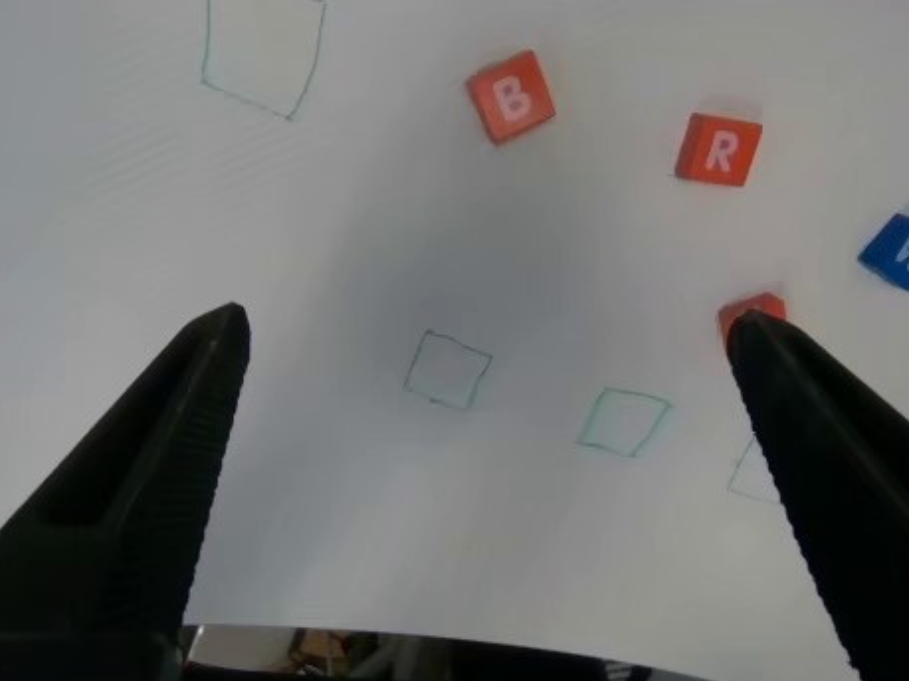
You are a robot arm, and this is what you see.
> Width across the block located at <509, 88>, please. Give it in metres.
about 0.030 metres
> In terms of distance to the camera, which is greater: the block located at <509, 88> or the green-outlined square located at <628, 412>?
the green-outlined square
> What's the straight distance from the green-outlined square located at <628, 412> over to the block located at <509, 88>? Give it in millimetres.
about 197 millimetres
